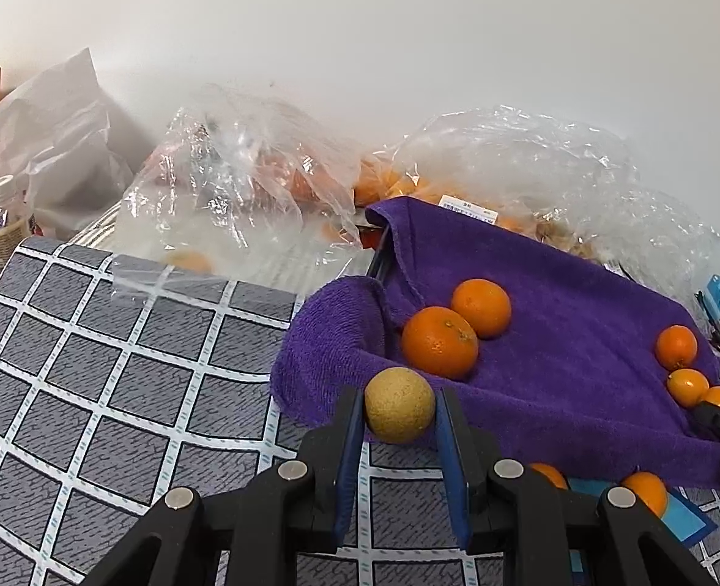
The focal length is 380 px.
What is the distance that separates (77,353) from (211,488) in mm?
104

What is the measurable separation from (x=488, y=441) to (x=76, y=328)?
8.12 inches

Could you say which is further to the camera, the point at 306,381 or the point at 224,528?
the point at 306,381

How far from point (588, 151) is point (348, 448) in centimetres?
35.0

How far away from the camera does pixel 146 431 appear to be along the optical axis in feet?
0.45

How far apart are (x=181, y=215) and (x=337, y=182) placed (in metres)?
0.12

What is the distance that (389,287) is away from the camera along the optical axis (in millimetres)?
236

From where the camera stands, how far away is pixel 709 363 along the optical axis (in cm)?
21.7

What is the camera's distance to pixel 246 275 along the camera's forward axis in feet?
0.76

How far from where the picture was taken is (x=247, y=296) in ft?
0.70

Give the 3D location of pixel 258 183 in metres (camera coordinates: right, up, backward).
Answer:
(-0.076, 0.080, -0.263)

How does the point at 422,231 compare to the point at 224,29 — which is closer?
the point at 422,231

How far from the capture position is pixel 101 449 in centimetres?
12.3

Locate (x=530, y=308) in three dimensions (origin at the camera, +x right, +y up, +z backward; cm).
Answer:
(13.3, -1.2, -27.4)

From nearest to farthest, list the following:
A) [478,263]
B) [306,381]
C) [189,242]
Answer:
[306,381]
[189,242]
[478,263]

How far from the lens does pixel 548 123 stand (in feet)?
1.04

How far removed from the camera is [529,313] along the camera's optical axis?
0.27m

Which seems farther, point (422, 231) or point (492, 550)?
point (422, 231)

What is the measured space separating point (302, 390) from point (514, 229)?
0.27 meters

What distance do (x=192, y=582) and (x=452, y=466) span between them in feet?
0.21

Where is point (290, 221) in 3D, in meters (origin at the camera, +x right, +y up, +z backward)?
(-0.048, 0.050, -0.256)

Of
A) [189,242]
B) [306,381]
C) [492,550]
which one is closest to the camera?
[492,550]

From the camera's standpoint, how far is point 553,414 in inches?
5.73
